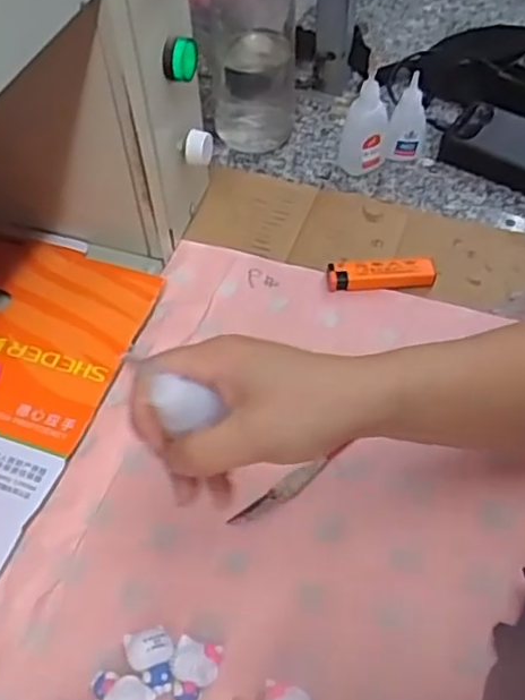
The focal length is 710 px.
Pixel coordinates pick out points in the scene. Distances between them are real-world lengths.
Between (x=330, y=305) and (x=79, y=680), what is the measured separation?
1.006 feet

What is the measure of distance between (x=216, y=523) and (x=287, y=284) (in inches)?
8.21

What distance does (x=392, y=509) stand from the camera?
16.80 inches

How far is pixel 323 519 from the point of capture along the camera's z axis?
42.6 centimetres

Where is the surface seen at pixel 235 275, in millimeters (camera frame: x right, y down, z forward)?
(-21, -58, 560)

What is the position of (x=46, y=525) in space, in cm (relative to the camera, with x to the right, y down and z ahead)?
(-13.3, 10.7, 43.2)

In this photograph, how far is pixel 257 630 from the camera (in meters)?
0.397

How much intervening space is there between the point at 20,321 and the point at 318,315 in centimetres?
22.0

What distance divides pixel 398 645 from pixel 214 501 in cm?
13.2

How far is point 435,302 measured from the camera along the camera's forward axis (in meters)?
0.535

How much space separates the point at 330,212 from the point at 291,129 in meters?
0.137

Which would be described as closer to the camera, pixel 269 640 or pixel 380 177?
pixel 269 640

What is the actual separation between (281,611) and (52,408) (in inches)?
7.88

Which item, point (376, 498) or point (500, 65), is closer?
point (376, 498)

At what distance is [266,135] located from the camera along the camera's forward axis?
684 mm

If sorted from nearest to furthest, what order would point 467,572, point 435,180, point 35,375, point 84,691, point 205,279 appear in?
point 84,691 < point 467,572 < point 35,375 < point 205,279 < point 435,180

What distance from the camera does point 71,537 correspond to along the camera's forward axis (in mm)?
423

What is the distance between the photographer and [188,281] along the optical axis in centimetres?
55.4

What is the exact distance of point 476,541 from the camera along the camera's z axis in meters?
0.414

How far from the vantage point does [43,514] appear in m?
0.437

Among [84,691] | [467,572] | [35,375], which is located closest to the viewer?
[84,691]

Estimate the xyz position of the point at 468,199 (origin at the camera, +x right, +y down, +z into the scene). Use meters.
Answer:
(0.177, -0.128, 0.613)

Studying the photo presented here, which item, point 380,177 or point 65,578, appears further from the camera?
point 380,177
